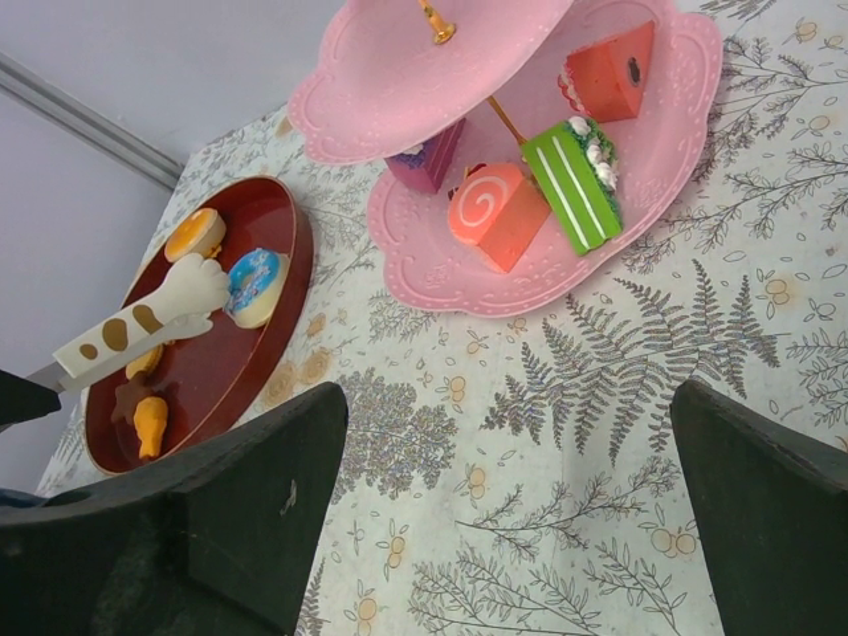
1. Find: distance between gripper tips and the pink three-tier cake stand at column 395, row 85.
1: 703mm 2: 236mm 3: 1215mm 4: 407mm
2
